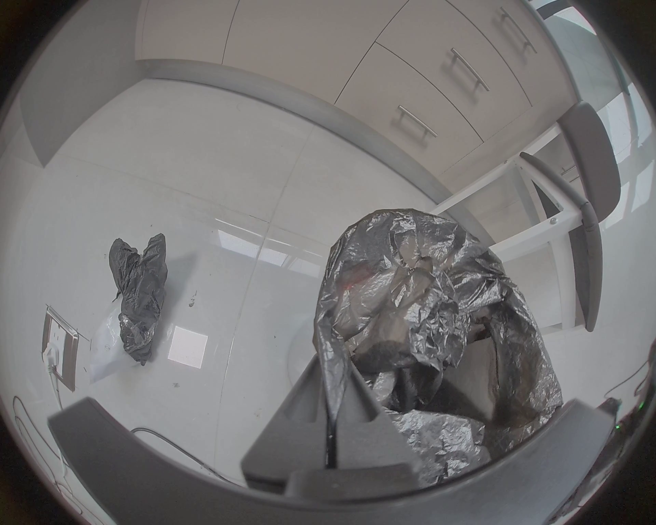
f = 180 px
**Checking: how far is point (247, 125) from my camera right now? No need to be exact. Answer in a sentence.**
I'd estimate 391 mm.

**In terms of distance from the camera, does point (359, 199) exceed point (325, 248)?**
Yes.

**Point (381, 130) is further than point (300, 331) by how much? No need to be exact. Tell me briefly.**
Estimated 170 mm.

**Now find how far point (359, 199) is from point (247, 125). No need to be exact. Tell me briefly.**
Around 385 mm, point to point.

**how far between point (356, 169) and point (325, 248)
No need to be exact. Tell me briefly.**
Roughly 329 mm.

**I'd like the distance from the camera to point (223, 294). No need to be exact. Tell me briefly.**
Looks like 259 mm.

